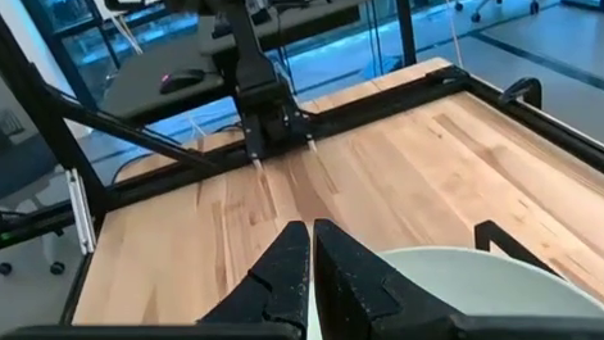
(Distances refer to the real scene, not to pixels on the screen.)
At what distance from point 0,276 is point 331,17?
2.287 meters

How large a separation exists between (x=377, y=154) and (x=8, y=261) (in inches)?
97.63

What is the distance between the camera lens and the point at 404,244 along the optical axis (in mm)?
529

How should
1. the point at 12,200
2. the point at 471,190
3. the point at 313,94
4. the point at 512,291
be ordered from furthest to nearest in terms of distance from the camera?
1. the point at 313,94
2. the point at 12,200
3. the point at 471,190
4. the point at 512,291

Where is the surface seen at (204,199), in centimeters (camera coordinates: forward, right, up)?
(72.4, -17.3, -5.2)

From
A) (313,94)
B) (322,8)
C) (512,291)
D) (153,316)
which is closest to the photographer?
(512,291)

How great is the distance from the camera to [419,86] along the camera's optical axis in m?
0.851

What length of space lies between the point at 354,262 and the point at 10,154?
2730 millimetres

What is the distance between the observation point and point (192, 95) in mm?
1060

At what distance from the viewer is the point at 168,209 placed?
0.724m

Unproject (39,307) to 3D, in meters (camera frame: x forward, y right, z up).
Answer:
(1.884, -1.253, -0.655)

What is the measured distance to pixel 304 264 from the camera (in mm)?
79

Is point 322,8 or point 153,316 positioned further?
point 322,8

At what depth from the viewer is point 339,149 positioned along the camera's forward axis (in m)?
0.749

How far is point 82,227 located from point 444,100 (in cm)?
68.8

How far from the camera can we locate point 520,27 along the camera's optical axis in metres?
3.178

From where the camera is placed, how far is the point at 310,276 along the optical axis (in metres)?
0.092

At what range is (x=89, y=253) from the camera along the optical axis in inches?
26.29

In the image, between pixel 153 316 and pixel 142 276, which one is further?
pixel 142 276

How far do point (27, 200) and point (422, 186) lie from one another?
216.3 centimetres

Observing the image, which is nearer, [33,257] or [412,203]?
[412,203]

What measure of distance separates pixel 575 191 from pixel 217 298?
46.4 centimetres

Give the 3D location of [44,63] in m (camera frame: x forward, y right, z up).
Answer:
(3.274, -2.143, 0.884)
